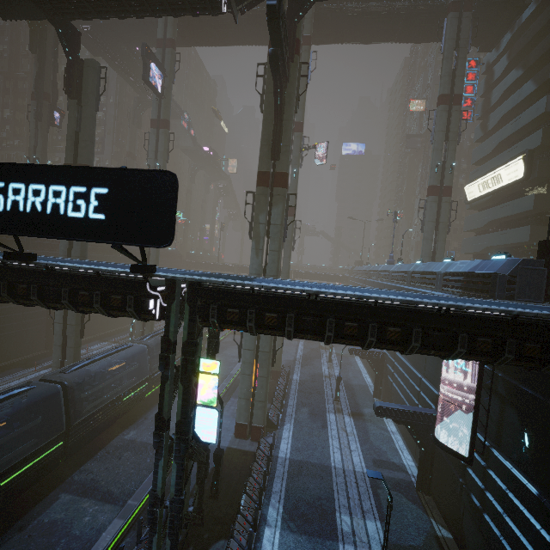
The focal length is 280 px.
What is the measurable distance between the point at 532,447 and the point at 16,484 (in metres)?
22.6

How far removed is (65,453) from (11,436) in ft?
13.8

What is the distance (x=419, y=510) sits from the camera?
597 inches

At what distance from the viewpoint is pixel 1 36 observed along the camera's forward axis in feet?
179

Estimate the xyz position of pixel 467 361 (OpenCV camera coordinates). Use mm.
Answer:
(9713, 4367, 13906)

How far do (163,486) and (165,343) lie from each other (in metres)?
5.67

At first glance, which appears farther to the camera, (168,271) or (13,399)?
(13,399)

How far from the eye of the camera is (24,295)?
1095 centimetres

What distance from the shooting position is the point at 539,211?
2644cm

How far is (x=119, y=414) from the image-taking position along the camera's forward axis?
2095 centimetres

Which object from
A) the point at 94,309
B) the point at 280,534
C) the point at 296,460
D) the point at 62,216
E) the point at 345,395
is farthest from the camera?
the point at 345,395

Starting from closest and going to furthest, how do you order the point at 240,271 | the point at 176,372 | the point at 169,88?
1. the point at 176,372
2. the point at 169,88
3. the point at 240,271

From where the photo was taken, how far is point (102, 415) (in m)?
19.0

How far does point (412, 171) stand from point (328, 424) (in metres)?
66.1

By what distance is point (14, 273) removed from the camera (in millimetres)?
10445

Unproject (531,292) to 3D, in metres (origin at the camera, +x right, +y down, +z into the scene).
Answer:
(11.80, 0.81, 12.65)

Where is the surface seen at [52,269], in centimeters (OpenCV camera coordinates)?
(-830, -21, 1027)

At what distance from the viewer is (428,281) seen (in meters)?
20.5

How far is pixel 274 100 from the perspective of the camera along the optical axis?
18000mm

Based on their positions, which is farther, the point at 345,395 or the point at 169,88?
the point at 169,88

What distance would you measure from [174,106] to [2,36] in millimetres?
37640

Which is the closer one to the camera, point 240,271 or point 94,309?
point 94,309

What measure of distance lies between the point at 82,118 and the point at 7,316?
73.2ft
